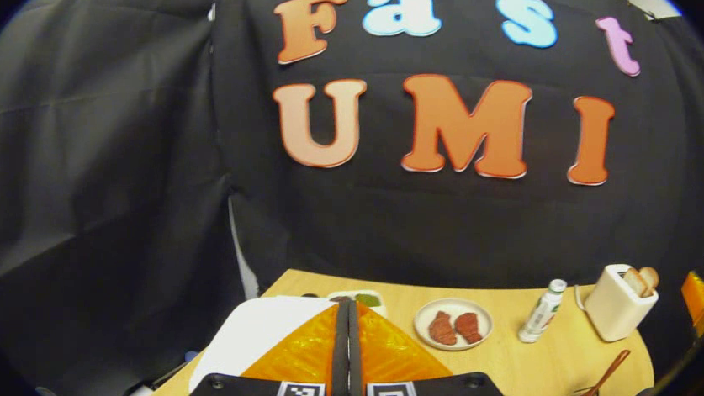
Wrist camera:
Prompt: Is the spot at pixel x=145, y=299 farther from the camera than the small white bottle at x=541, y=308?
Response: Yes

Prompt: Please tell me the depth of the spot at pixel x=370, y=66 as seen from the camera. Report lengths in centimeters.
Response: About 72.9 centimeters

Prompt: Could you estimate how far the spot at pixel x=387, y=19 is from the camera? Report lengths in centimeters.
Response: About 65.9 centimeters

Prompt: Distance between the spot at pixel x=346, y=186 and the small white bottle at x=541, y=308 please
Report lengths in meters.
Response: About 0.711 meters

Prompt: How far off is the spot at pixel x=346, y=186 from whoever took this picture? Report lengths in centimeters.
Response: About 89.3 centimeters

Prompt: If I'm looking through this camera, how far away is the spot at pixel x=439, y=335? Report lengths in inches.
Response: About 21.6 inches

